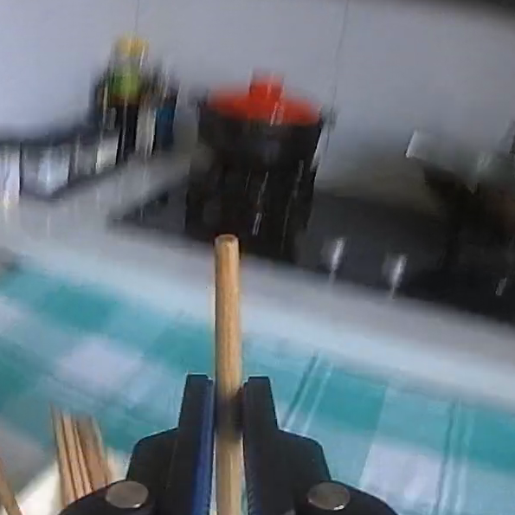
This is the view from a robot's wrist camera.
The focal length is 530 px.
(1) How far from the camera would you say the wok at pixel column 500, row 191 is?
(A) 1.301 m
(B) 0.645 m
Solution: B
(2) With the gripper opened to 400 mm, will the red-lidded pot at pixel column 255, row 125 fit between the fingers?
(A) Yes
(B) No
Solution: A
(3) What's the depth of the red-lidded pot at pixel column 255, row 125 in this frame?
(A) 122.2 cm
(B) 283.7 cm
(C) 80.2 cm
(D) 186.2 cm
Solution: C
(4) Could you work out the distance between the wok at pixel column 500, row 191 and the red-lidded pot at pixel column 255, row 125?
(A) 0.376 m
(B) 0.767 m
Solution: A
